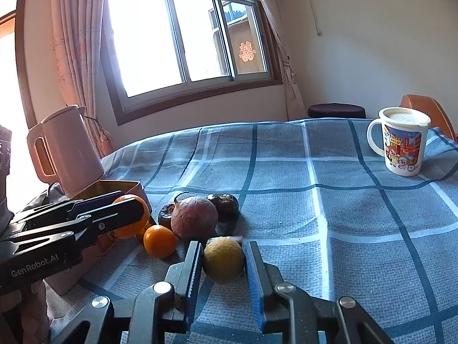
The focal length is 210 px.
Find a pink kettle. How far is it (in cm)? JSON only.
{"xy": [66, 149], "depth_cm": 41.3}
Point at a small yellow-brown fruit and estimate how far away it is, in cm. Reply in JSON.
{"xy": [224, 260], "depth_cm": 10.9}
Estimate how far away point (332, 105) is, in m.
1.785
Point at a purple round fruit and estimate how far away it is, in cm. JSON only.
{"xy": [194, 217], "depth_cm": 20.1}
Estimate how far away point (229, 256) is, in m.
0.110
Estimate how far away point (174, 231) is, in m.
0.211
